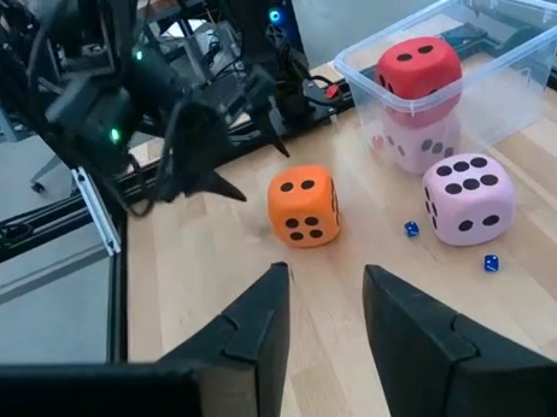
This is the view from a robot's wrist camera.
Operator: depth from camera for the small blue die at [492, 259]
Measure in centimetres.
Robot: Roughly 43.0cm
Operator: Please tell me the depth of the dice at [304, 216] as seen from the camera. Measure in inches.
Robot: Roughly 18.6in
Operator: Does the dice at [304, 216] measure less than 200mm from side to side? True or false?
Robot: True
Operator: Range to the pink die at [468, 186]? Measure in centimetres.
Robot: Roughly 42.0cm
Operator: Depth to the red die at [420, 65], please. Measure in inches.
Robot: Roughly 17.5in
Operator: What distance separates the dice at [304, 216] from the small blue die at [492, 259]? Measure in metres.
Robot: Roughly 0.216m
